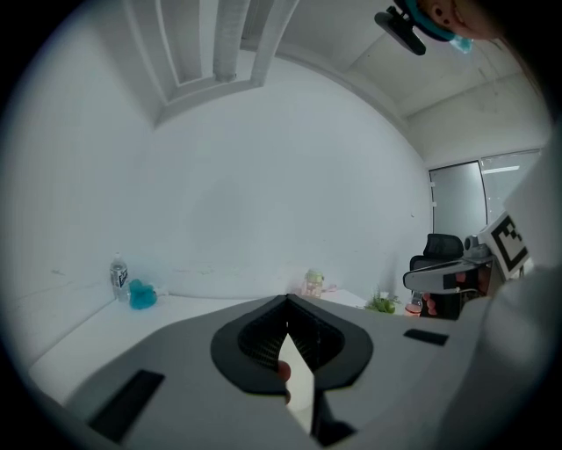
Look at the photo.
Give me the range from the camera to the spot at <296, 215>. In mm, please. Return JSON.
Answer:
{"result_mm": 675}
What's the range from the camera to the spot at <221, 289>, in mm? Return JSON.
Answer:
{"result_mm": 556}
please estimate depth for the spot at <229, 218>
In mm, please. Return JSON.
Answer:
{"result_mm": 569}
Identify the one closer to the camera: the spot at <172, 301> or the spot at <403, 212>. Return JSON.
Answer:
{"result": "spot at <172, 301>"}
